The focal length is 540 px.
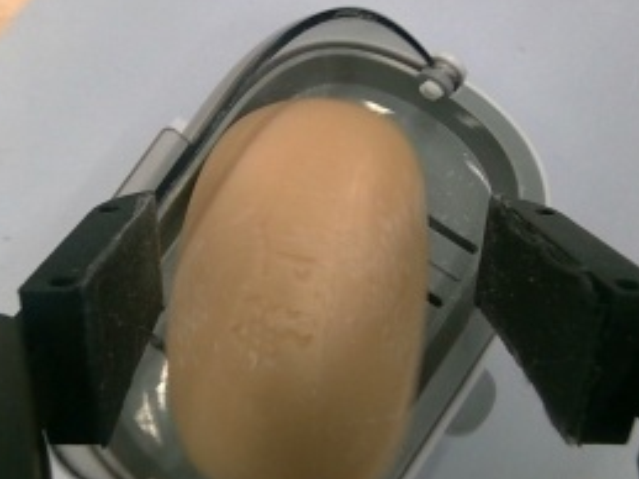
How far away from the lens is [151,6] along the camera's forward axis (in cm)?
18.7

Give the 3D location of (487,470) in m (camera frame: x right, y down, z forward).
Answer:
(0.049, 0.068, 0.160)

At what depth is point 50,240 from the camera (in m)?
0.175

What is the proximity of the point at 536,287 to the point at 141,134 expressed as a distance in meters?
0.139

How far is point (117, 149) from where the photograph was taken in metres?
0.180

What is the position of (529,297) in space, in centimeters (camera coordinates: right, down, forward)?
(3.6, 1.0, 9.3)

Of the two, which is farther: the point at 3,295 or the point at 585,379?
the point at 3,295

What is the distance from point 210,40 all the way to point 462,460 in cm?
15.8

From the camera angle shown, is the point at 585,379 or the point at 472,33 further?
the point at 472,33

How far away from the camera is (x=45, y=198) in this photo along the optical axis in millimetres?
177

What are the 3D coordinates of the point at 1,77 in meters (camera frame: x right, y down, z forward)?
(-0.114, -0.058, 0.185)

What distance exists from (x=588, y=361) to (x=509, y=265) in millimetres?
26

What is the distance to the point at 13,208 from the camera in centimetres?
17.7

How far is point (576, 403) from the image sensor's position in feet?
0.261

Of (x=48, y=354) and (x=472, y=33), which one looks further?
(x=472, y=33)

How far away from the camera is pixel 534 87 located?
177mm

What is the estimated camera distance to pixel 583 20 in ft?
0.588

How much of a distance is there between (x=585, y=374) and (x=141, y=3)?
0.181 meters

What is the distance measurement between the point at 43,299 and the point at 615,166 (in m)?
0.168

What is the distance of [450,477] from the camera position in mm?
160
